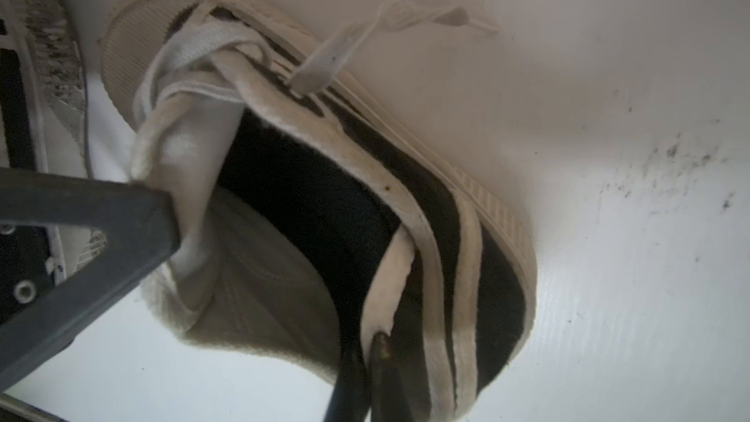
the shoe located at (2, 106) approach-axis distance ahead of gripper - 0.12 meters.
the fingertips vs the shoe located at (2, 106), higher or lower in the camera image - Lower.
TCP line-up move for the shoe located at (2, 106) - Left: 0.22 meters; up: 0.04 meters.
